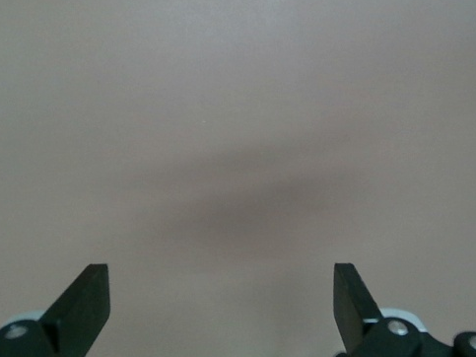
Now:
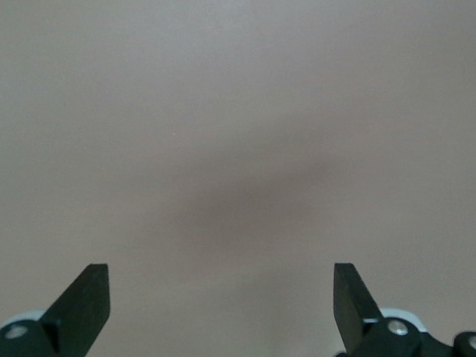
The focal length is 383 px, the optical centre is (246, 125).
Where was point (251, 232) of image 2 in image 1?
[271, 225]
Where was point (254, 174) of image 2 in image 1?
[280, 167]
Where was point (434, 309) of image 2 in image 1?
[442, 319]
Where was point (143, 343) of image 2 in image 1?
[150, 329]
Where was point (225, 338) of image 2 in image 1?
[232, 331]
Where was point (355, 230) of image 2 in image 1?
[373, 233]
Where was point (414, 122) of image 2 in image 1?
[442, 131]
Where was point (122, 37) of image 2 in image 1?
[164, 19]
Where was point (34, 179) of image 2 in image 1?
[59, 153]
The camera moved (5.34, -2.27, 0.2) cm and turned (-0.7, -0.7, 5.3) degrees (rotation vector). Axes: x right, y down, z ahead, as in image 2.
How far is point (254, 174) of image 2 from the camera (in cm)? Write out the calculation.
Same point in image 1: (280, 167)
Lens distortion: small
Without the rotation = (280, 167) rotated by (0.7, 0.7, -5.3) degrees = (288, 159)
Disparity in x = 288 − 254 = 34 px
Pixels from centre = 288 − 246 = 42 px
Depth = (focal length × move right − pixels from centre × move ahead) ÷ disparity = (383 × 5.34 − 42 × 0.2) ÷ 34 = (2045.22 − 8.4) ÷ 34 = 2036.82 ÷ 34 = 59.9 cm
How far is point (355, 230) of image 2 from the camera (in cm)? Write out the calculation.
Same point in image 1: (373, 233)
Lens distortion: small
Without the rotation = (373, 233) rotated by (0.7, 0.7, -5.3) degrees = (387, 216)
Disparity in x = 387 − 355 = 32 px
Pixels from centre = 387 − 246 = 141 px
Depth = (focal length × move right − pixels from centre × move ahead) ÷ disparity = (383 × 5.34 − 141 × 0.2) ÷ 32 = (2045.22 − 28.2) ÷ 32 = 2017.02 ÷ 32 = 63.0 cm
